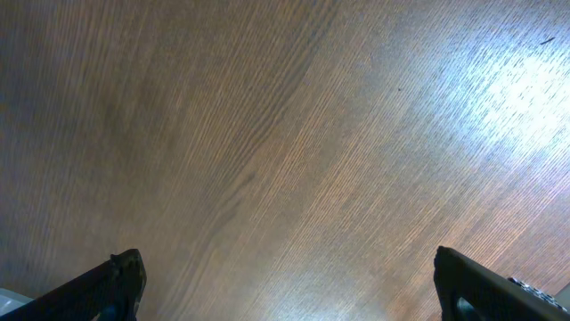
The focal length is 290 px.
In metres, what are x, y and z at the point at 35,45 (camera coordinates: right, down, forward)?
(-0.229, -0.105, 0.265)

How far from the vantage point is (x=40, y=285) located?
0.367m

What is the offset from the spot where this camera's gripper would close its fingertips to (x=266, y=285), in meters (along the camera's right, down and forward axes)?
(-0.019, 0.118, 0.255)

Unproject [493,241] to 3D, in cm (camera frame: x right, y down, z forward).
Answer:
(23.3, 9.0, 31.5)

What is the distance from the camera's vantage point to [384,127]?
0.277 meters

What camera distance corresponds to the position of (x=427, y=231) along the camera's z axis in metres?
0.315

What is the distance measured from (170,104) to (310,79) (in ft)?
0.447

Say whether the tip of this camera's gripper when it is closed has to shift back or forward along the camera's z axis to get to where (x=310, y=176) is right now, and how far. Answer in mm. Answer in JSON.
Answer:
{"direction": "forward", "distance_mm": 203}

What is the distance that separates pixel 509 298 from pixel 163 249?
0.344m

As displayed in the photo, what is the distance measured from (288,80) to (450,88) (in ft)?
0.487

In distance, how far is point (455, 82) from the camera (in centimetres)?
26.0

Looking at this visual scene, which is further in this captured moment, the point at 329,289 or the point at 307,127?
the point at 329,289

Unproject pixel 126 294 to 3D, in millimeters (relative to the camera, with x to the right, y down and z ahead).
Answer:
(-48, 41, 88)

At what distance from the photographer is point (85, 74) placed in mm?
272

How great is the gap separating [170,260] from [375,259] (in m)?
0.241

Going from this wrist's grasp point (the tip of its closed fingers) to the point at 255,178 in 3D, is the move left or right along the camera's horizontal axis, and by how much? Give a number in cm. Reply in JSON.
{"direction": "left", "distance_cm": 2.8}

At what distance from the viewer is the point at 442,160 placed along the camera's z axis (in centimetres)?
28.6

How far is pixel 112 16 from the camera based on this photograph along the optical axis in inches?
9.99

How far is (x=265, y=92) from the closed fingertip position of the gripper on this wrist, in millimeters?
202

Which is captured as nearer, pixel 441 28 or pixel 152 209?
pixel 441 28

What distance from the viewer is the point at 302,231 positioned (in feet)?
1.052

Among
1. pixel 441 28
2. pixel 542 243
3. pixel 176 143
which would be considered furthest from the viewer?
pixel 542 243

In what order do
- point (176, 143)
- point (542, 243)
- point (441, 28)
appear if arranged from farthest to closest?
point (542, 243)
point (176, 143)
point (441, 28)

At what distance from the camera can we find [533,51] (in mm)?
249

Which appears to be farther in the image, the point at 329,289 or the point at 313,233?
the point at 329,289

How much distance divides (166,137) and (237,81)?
93mm

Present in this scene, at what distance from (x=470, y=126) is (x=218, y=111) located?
0.792ft
